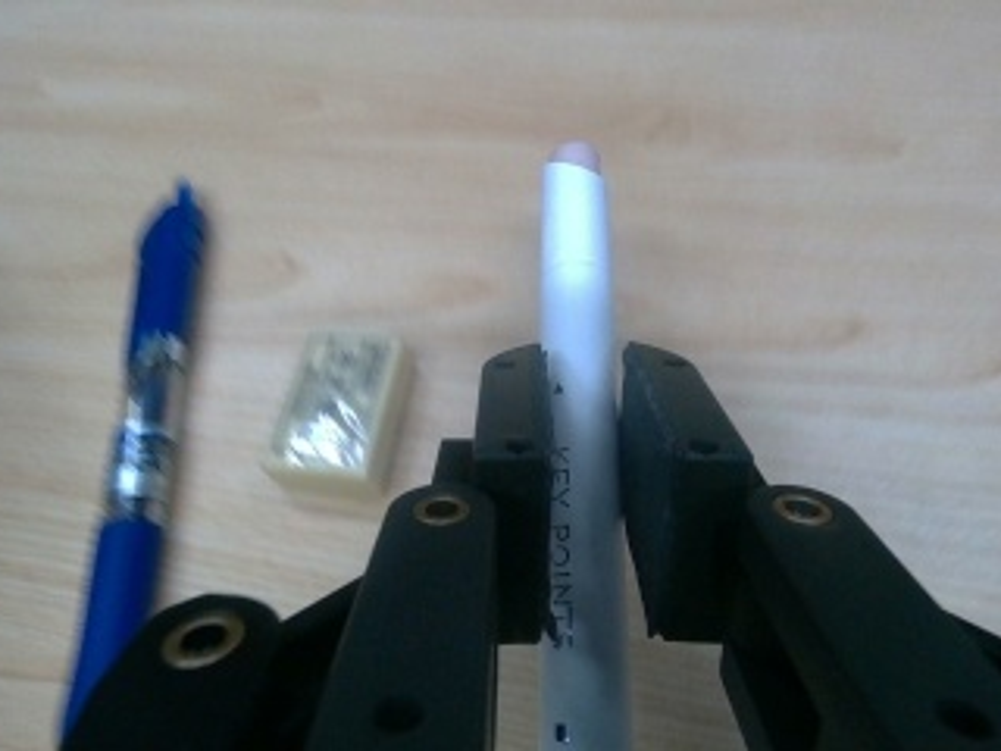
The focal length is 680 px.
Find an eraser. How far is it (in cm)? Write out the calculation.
Location: (333, 436)
Edges: (317, 499), (359, 332)
Size in the image = √((359 - 317)² + (499 - 332)²) = 172 px
Physical size ≈ 3.6 cm
Depth = focal length × physical size / size in the image = 680 × 3.6 / 172 = 14.2 cm
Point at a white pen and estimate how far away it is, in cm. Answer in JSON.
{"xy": [583, 677], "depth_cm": 8.3}
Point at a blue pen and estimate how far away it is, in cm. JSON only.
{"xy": [123, 586], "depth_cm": 12.6}
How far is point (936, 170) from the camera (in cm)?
17.0
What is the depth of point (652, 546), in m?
0.081
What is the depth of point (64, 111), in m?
0.216
